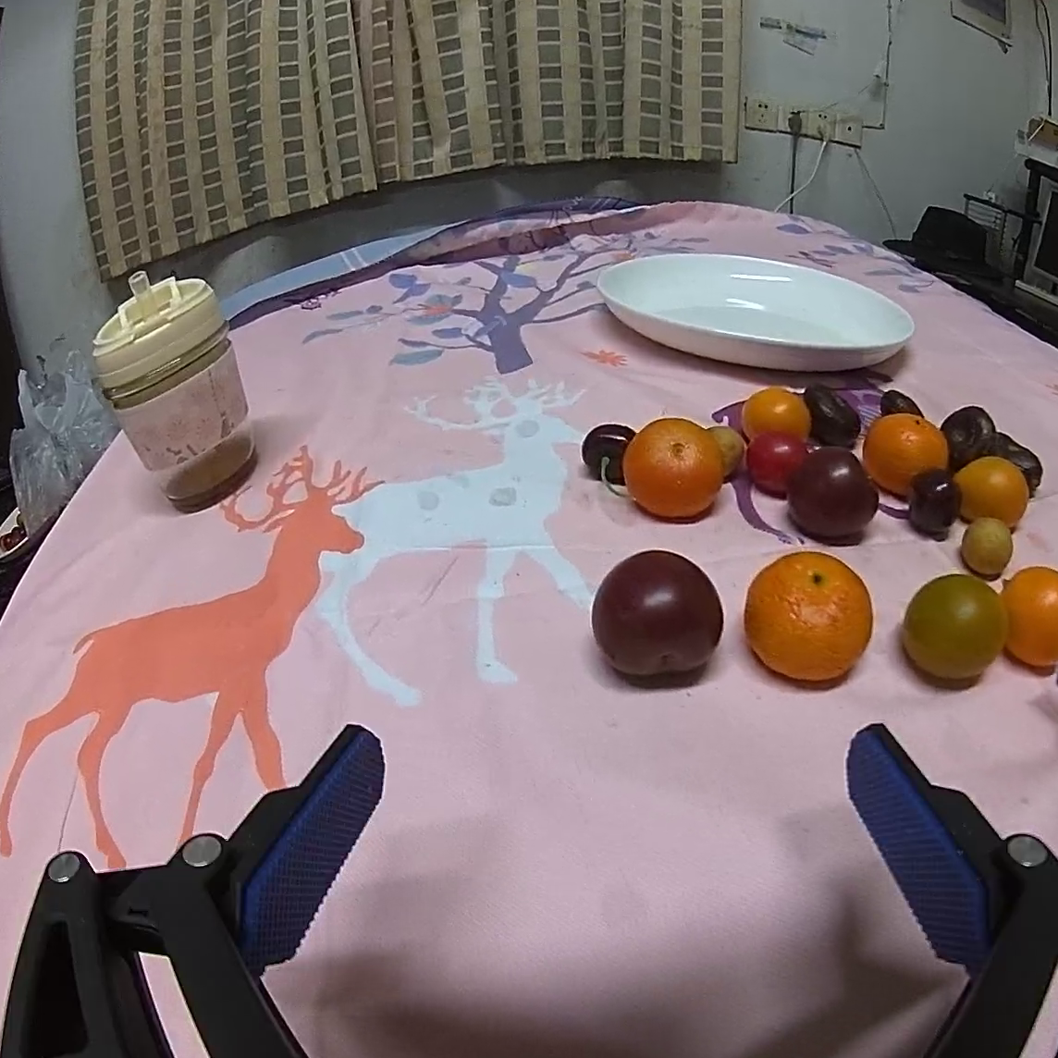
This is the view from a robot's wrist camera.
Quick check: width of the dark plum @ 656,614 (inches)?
1.6 inches
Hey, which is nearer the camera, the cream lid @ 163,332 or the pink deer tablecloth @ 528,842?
the pink deer tablecloth
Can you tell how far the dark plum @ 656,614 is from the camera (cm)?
16.8 centimeters
